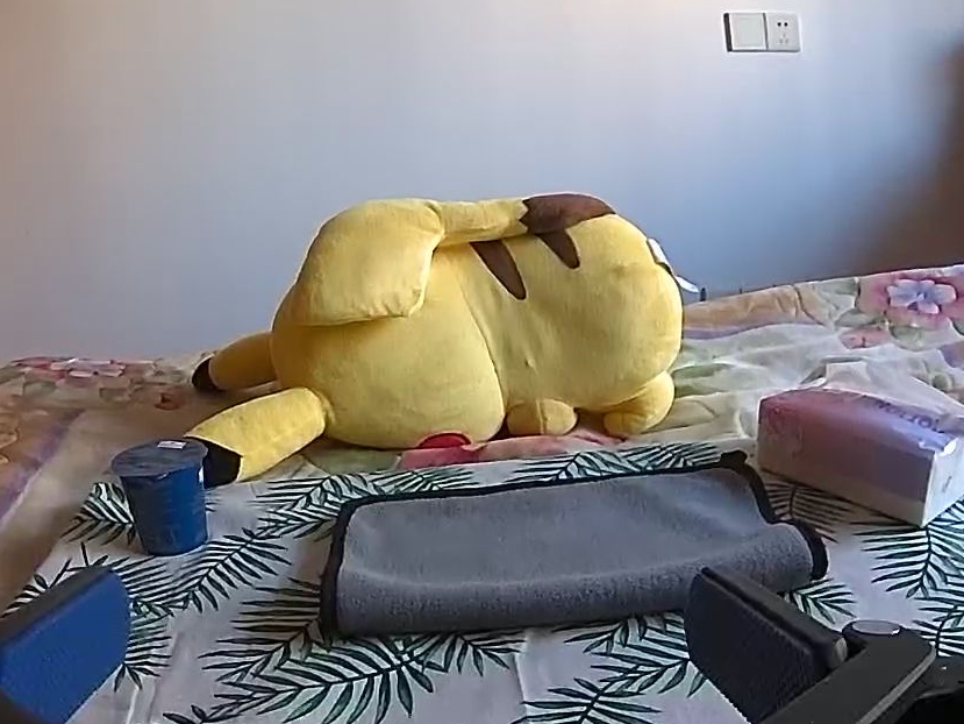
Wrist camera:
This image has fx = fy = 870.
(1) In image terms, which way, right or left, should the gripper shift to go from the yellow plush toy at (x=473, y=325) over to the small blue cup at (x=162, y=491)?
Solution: left
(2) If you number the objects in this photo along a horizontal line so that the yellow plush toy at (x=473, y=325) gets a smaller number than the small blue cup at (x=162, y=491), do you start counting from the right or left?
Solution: right
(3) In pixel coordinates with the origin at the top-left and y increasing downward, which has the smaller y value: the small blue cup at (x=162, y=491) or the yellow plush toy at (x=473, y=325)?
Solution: the yellow plush toy
